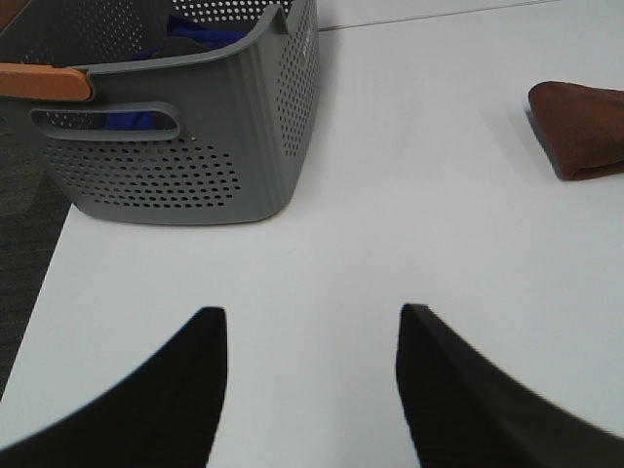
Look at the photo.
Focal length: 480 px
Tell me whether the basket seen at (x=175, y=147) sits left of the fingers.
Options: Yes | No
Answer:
Yes
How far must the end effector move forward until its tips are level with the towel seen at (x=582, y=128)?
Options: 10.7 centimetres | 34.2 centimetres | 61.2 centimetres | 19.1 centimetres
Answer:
34.2 centimetres
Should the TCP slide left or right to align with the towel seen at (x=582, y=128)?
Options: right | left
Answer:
right
